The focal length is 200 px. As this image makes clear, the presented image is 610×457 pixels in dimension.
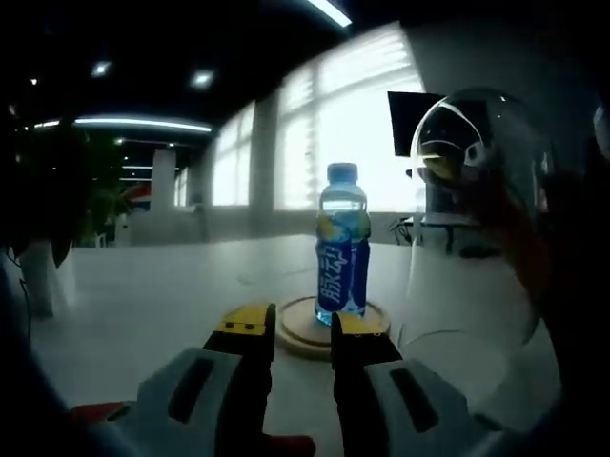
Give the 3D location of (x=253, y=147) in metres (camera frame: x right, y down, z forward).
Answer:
(-0.873, -1.115, 2.875)

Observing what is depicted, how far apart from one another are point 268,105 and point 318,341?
3122 mm

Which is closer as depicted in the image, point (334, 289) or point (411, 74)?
point (334, 289)

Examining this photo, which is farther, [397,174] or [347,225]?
[397,174]

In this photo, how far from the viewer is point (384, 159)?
148.3 cm

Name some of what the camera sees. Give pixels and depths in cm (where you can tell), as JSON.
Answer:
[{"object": "Mizone bottle", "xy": [341, 257], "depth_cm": 22.8}, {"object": "clear glass dome cover", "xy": [477, 219]}, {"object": "white table", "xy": [143, 295]}]

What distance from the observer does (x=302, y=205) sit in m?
2.124

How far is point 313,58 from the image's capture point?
6.528 feet

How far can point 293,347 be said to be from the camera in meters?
0.206

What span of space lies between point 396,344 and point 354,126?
1802 millimetres

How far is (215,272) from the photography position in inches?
19.43

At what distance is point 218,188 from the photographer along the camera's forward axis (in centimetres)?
379.1

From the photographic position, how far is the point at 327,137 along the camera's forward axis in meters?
1.888

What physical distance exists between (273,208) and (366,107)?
1589 mm

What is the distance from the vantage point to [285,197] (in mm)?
2317

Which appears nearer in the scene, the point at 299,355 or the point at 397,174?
the point at 299,355

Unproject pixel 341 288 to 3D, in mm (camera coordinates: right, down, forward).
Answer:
(38, 82, 230)

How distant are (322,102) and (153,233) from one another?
6.503 ft
